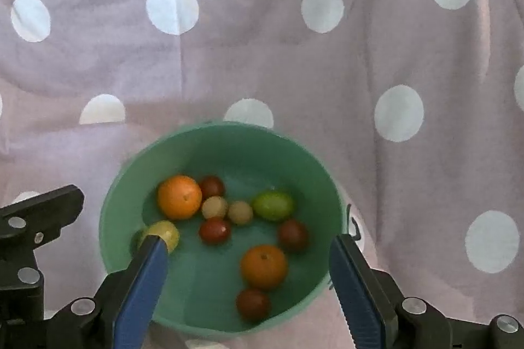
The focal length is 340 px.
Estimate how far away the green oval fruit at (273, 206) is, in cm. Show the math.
Physical size ≈ 4.2 cm
Opposite edges: (252, 206), (294, 206)
Size in pixels = 294 − 252 = 42 px
Depth = focal length × physical size / size in pixels = 340 × 4.2 / 42 = 34.0 cm
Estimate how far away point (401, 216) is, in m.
0.35
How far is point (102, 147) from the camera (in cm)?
39.6
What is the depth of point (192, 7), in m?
0.38
